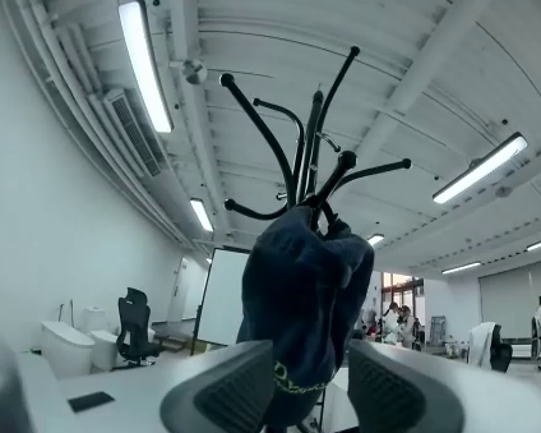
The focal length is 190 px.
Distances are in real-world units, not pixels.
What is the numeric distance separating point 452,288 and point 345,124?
533.5 centimetres

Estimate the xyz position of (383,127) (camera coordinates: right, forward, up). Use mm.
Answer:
(962, 1492, 832)

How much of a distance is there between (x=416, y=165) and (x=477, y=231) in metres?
2.401

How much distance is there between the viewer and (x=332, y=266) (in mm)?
131

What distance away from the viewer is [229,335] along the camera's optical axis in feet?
5.091

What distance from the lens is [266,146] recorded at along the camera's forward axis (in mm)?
2286

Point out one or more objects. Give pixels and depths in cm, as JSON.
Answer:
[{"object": "cap", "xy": [305, 298], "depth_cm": 13.8}]

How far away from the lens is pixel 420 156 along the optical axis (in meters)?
1.766

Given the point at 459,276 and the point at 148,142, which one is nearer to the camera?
the point at 148,142

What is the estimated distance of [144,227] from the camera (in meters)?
3.763

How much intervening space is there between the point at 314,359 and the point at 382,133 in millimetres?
1908

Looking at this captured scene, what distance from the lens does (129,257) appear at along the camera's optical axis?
3339 millimetres

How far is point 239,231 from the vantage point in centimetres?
442.3

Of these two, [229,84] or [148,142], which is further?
[148,142]

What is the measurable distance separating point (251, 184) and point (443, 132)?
253.7cm

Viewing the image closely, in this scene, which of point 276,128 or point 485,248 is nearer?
point 276,128

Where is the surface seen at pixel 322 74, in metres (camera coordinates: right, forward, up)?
(0.378, 1.423, 1.191)

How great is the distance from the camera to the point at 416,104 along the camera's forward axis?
132.3 cm
